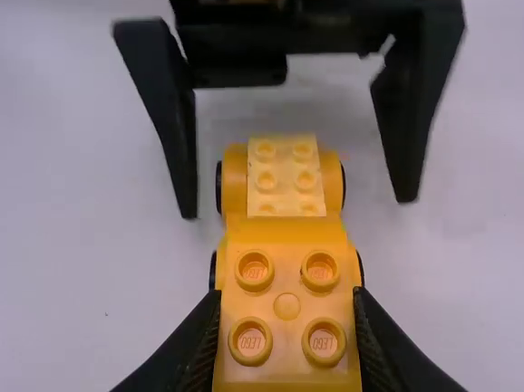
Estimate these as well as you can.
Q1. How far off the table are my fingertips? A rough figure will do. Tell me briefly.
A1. The drop is 6 centimetres.

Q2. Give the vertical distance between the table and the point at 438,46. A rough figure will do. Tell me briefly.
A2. Its height is 8 centimetres.

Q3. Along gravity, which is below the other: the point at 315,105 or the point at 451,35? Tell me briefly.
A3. The point at 315,105 is lower.

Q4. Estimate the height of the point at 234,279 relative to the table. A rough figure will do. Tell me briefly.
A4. Its height is 8 centimetres.

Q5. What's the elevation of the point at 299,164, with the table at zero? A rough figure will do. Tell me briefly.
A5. Its height is 4 centimetres.

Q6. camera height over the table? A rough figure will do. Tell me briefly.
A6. The camera is at 16 centimetres.

